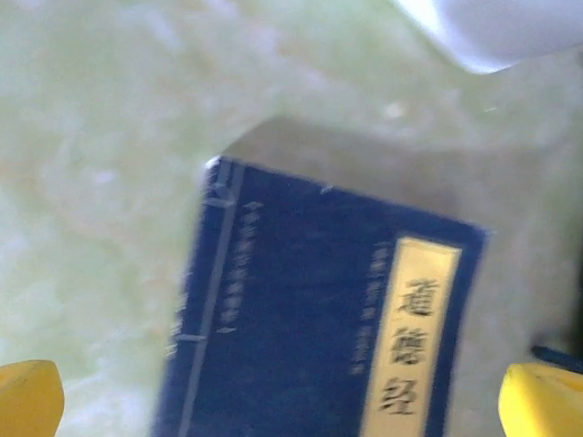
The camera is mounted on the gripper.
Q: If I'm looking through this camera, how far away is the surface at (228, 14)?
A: The surface at (228, 14) sits about 16.5cm away.
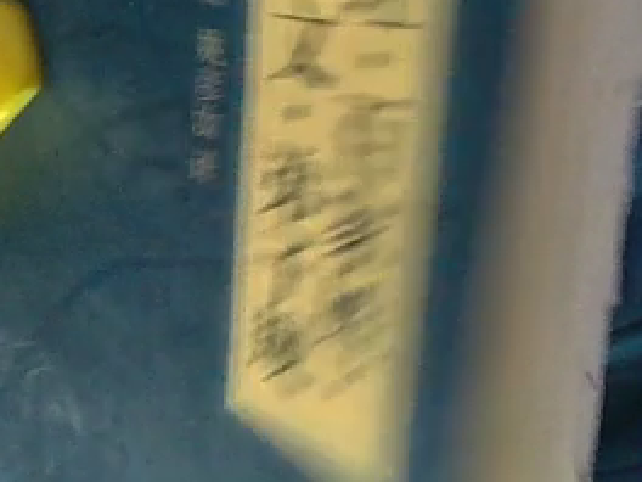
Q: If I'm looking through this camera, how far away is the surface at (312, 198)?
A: The surface at (312, 198) sits about 11.9cm away.
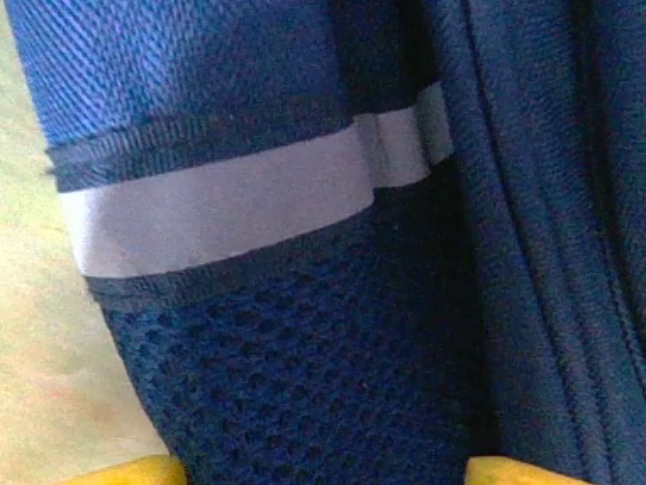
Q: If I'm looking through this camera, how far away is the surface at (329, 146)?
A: The surface at (329, 146) sits about 8.3cm away.
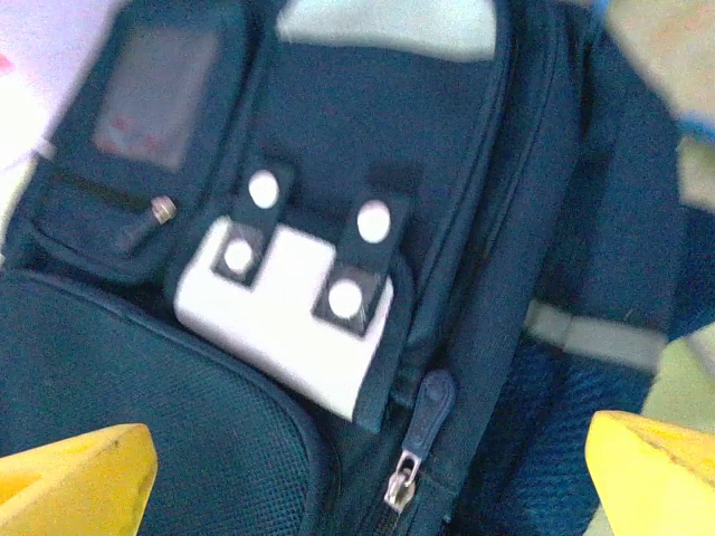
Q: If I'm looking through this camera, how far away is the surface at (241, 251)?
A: The surface at (241, 251) sits about 20.2cm away.
